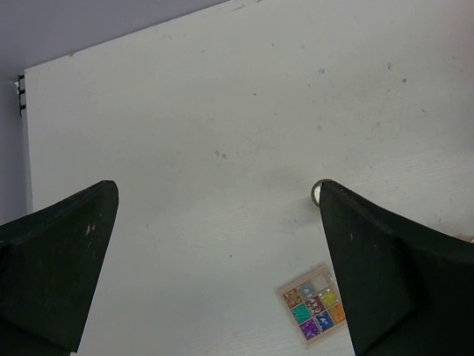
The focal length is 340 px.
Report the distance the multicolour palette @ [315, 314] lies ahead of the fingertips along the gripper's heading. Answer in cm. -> 2.3 centimetres
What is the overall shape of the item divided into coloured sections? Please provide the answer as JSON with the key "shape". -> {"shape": "rectangular"}
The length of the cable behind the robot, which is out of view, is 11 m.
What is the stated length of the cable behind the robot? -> The stated length of the cable is 11 m.
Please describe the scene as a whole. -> Two dark gripper fingers extend over a pale, flat surface scattered with small dark marks. Near the right-hand finger lie a small item with a grid of colourful sections and a small, rounded object that is partly hidden. A greyish area borders the surface at the upper left.
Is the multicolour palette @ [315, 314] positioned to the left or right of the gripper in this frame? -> right
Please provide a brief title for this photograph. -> Gripper Above a Pale, Marked Surface
